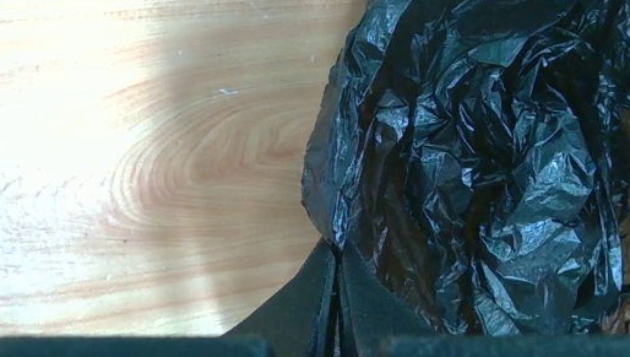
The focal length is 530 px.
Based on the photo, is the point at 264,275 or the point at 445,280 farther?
the point at 264,275

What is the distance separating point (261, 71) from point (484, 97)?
88 mm

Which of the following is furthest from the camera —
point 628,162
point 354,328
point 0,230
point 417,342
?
point 628,162

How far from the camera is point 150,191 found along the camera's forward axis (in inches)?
7.99

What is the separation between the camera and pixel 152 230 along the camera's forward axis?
0.204 metres

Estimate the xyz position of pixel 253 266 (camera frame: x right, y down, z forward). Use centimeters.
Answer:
(-2.5, 3.6, 21.8)

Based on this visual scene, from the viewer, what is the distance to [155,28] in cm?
20.1

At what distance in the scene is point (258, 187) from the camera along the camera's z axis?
0.711 feet

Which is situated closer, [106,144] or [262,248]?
[106,144]

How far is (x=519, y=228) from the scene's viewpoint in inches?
7.90

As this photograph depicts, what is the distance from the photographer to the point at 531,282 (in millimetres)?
200

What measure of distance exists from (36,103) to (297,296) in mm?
138

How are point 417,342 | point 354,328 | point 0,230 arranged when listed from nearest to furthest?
point 417,342
point 354,328
point 0,230

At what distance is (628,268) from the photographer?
212 millimetres

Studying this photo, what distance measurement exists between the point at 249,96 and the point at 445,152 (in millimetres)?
80

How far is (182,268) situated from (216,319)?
2.6cm

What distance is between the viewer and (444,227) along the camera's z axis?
0.198m

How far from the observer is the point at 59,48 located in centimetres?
19.1

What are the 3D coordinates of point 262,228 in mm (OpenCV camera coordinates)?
(-21, 21, 218)

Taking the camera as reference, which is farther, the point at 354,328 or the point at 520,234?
the point at 520,234

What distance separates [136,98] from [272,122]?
0.173 feet

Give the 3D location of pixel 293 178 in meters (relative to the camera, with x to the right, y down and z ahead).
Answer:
(-0.009, 0.000, 0.222)

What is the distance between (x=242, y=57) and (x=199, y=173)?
0.049 meters
